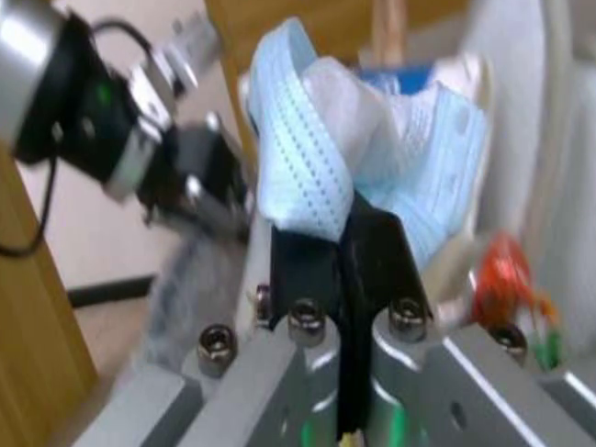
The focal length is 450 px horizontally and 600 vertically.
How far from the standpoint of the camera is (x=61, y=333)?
860mm

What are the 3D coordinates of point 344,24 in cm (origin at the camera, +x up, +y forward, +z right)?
(11.7, 34.4, 3.7)

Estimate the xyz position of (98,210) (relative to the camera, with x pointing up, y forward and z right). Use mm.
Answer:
(24, 1093, -497)

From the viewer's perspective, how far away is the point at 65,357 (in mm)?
865

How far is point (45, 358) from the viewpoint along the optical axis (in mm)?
822

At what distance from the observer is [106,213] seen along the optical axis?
3.592 ft

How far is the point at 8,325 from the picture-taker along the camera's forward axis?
765mm

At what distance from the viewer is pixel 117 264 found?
112.4 cm

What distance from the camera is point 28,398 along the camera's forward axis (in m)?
0.786

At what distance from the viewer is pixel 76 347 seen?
88.7cm

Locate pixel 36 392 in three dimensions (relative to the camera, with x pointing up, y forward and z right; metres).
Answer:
(-0.231, 0.800, -0.478)

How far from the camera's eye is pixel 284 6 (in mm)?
360
